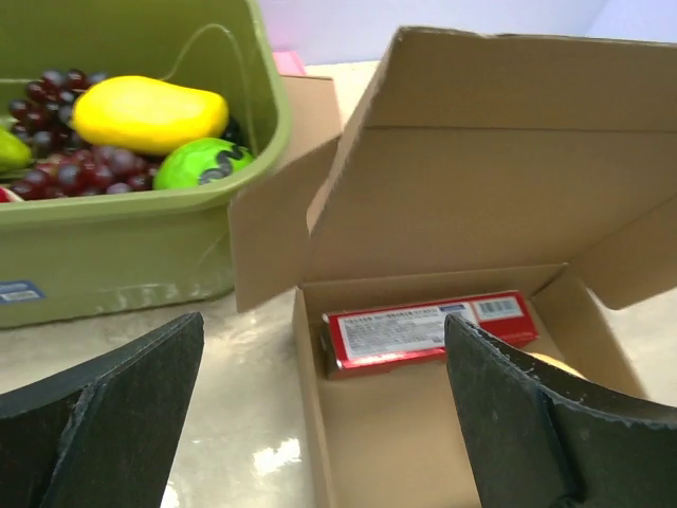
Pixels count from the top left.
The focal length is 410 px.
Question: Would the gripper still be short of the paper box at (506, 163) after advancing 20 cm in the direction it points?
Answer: No.

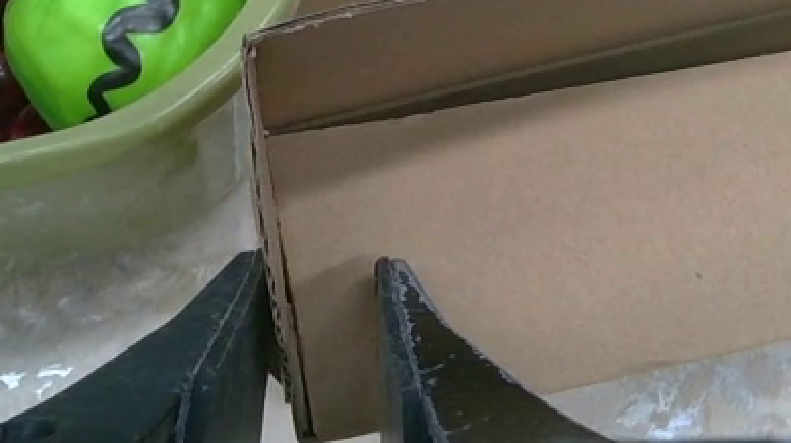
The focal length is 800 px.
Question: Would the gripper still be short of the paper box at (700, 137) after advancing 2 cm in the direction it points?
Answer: Yes.

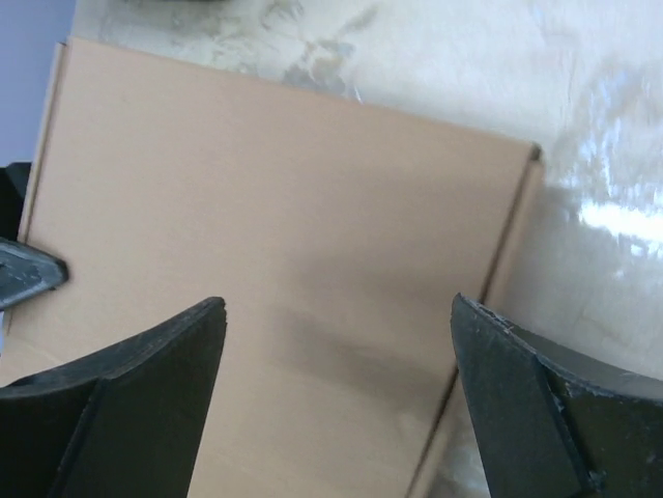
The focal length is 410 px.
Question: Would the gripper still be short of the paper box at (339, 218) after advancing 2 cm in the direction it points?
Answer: Yes.

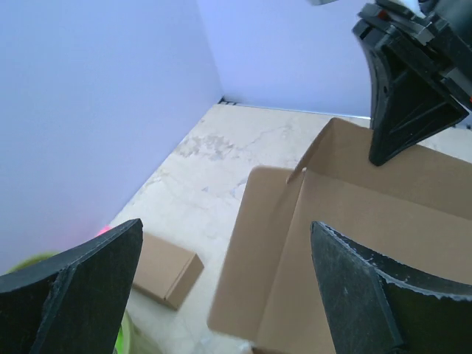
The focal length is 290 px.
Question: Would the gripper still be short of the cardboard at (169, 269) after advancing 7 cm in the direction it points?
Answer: Yes.

